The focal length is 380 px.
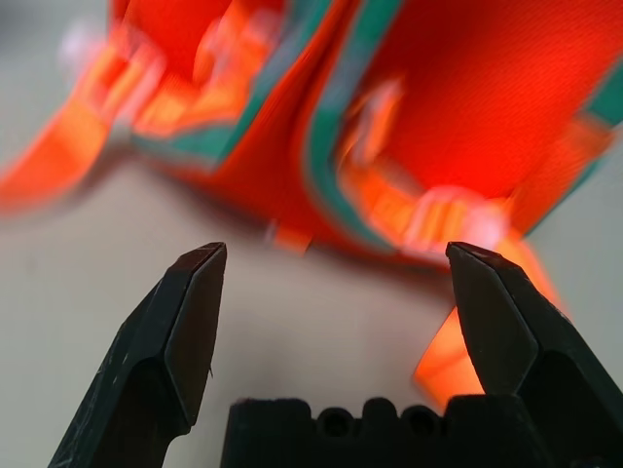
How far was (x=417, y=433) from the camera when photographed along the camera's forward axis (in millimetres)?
61

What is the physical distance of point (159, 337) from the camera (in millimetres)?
80

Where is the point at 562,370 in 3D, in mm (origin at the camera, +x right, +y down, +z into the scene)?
(50, 27, 74)

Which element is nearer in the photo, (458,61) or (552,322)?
(552,322)

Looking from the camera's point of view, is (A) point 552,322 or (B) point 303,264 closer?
(A) point 552,322

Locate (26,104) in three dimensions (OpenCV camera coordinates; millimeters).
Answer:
(-183, -85, 248)

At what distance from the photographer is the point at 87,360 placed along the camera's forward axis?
0.169m

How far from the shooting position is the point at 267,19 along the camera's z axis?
0.162 m

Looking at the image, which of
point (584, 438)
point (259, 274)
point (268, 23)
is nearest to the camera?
point (584, 438)

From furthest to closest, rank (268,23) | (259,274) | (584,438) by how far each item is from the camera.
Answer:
(259,274), (268,23), (584,438)

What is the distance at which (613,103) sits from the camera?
178 millimetres

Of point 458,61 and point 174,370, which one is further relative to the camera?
point 458,61

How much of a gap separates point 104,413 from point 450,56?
17.1 centimetres

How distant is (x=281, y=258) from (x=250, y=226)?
0.096 ft

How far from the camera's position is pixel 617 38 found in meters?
0.162

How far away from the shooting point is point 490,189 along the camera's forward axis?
0.615ft

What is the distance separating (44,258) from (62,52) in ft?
0.616

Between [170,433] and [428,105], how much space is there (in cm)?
15.9

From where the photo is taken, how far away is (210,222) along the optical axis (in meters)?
0.234

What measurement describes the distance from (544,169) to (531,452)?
0.556 ft

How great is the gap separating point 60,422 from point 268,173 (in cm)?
13.6

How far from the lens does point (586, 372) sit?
0.070 metres

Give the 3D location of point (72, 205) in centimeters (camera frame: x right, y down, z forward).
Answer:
(-13.2, -1.6, 21.4)
